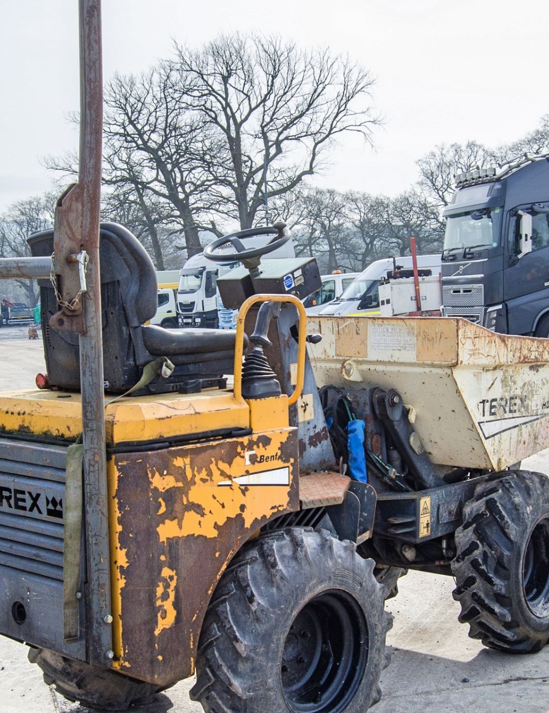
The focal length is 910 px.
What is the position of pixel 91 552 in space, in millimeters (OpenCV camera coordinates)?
(-572, 613, 2843)

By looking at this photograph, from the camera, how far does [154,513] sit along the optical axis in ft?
9.59

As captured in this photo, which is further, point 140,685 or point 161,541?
point 140,685

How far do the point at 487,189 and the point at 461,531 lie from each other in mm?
12595

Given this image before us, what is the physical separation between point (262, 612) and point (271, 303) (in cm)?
117

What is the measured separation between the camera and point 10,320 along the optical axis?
2412 inches

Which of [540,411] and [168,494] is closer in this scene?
[168,494]

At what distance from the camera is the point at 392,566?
4811 millimetres

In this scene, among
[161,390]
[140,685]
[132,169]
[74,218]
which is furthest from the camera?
[132,169]

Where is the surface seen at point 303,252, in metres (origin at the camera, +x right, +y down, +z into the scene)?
(1.66, -6.04, 52.31)

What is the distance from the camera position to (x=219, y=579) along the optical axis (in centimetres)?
318

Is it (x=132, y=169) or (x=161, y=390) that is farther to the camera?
(x=132, y=169)

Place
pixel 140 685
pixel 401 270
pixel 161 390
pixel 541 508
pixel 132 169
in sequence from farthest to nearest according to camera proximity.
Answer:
pixel 132 169 → pixel 401 270 → pixel 541 508 → pixel 140 685 → pixel 161 390

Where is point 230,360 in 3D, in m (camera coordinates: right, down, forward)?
(-0.17, 0.01, 3.56)

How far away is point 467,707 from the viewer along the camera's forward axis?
12.9ft

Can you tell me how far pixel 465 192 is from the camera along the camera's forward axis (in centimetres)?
1656

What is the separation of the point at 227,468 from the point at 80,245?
94cm

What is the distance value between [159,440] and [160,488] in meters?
0.16

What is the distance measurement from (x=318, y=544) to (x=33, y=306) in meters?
56.2

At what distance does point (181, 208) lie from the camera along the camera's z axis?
3846 centimetres

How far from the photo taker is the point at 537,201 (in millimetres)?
15836

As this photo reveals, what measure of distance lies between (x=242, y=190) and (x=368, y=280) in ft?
59.8

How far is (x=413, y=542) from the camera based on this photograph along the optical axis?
4448mm
